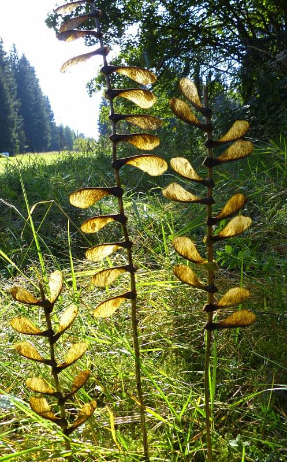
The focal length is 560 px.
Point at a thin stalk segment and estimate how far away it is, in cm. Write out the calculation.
Pixel: (130, 262)
Edges: (95, 6), (147, 459)
Size in the image = √((147 − 95)² + (459 − 6)²) = 456 px
Real size ≈ 33.3 cm
Distance = focal length × real size ÷ size in the image = 560 × 33.3 ÷ 456 = 40.9 cm
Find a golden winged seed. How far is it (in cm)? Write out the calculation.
Pixel: (83, 58)
Edges: (60, 67), (107, 48)
Size in the image = √((107 − 60)² + (67 − 48)²) = 51 px
Real size ≈ 3.5 cm
Distance = focal length × real size ÷ size in the image = 560 × 3.5 ÷ 51 = 38.4 cm
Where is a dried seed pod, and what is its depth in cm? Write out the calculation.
Pixel: (131, 73)
Edges: (101, 67), (156, 78)
Size in the image = √((156 − 101)² + (78 − 67)²) = 56 px
Real size ≈ 3.8 cm
Distance = focal length × real size ÷ size in the image = 560 × 3.8 ÷ 56 = 38.0 cm
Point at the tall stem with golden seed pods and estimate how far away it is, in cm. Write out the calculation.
Pixel: (209, 239)
Edges: (206, 89), (212, 459)
Size in the image = √((212 − 206)² + (459 − 89)²) = 370 px
Real size ≈ 22.9 cm
Distance = focal length × real size ÷ size in the image = 560 × 22.9 ÷ 370 = 34.7 cm
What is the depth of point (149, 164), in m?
0.39
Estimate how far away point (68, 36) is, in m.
0.39
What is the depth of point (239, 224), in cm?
35.1
